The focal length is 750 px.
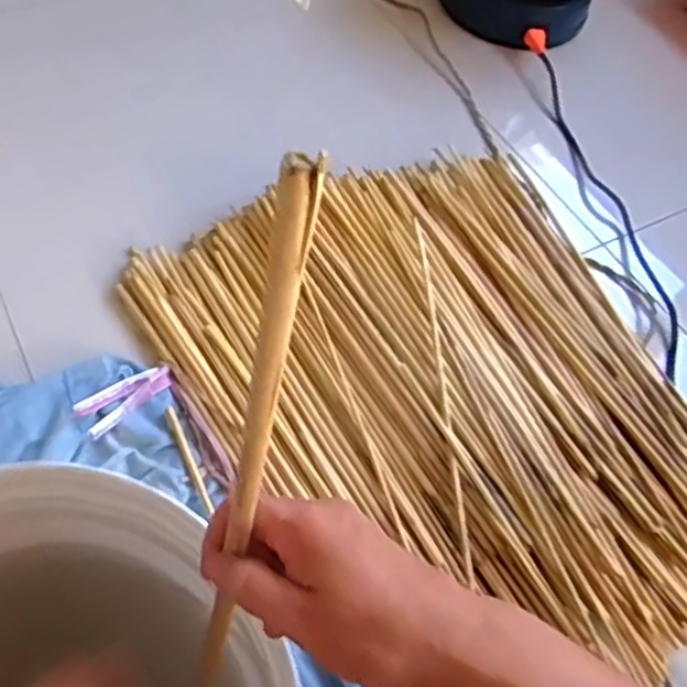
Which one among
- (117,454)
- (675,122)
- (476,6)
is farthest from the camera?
(675,122)

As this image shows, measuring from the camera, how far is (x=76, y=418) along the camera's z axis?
82.8 cm

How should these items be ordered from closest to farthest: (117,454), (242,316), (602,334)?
(117,454), (242,316), (602,334)

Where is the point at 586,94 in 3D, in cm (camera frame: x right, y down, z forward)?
(50.4, -53.7, 165.8)

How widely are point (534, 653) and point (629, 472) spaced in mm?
632

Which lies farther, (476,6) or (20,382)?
(476,6)

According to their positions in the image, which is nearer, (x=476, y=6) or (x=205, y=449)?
(x=205, y=449)

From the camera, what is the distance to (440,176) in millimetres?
1107

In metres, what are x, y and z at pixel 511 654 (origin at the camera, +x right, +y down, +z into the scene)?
(0.062, 0.120, 0.333)

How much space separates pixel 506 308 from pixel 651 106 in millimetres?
844

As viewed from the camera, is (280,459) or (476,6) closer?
(280,459)

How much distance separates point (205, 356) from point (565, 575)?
0.436 meters

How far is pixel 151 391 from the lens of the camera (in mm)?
873

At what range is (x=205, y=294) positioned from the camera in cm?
93.5

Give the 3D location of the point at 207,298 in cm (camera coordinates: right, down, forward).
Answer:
(-17.3, -5.8, 93.2)

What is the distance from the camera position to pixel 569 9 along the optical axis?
1.468 m

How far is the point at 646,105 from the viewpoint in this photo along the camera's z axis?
159.7cm

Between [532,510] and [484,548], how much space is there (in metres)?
0.063

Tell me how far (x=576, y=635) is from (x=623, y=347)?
36.8cm

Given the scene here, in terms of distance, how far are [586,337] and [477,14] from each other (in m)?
0.682

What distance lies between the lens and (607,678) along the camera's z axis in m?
0.342

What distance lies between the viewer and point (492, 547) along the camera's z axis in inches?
33.26

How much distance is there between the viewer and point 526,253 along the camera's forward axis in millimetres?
1078
